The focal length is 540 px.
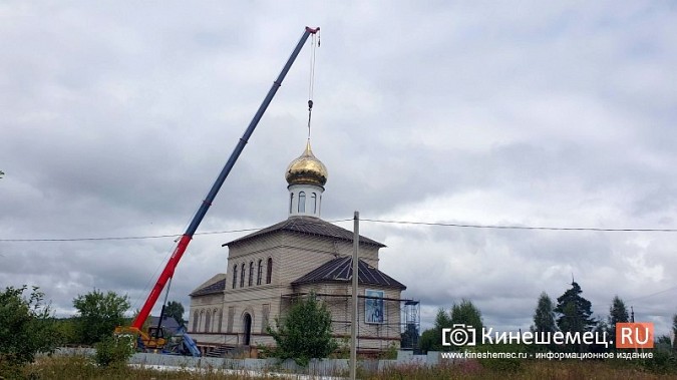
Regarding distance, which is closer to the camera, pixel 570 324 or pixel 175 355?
pixel 175 355

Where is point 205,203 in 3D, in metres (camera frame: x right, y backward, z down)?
(-6.22, -25.34, 0.61)

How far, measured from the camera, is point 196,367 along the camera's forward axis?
50.9 ft

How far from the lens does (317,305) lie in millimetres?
21219

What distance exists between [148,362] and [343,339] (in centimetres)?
856

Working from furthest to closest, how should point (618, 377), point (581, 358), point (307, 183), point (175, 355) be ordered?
point (307, 183) → point (175, 355) → point (581, 358) → point (618, 377)

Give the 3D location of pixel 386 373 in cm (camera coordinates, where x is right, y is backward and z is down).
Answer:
(135, -1525, 515)

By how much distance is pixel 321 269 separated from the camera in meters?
31.3

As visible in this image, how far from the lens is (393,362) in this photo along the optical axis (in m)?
18.2

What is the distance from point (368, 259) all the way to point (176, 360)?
1590cm

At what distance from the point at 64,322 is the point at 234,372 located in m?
13.5

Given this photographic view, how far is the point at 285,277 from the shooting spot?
1232 inches

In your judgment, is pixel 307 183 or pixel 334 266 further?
pixel 307 183

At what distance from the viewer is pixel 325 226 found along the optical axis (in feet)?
114

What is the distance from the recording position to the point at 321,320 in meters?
20.3

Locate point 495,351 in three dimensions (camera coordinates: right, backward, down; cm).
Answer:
(466, -1609, 478)

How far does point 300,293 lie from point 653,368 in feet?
58.2

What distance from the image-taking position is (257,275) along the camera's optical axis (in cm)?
3341

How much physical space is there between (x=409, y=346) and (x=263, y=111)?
1651cm

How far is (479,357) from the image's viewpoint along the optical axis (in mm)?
16547

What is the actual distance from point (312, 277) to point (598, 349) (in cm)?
2180

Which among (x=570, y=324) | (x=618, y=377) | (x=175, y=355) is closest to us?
(x=618, y=377)

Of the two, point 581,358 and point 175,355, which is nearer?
point 581,358
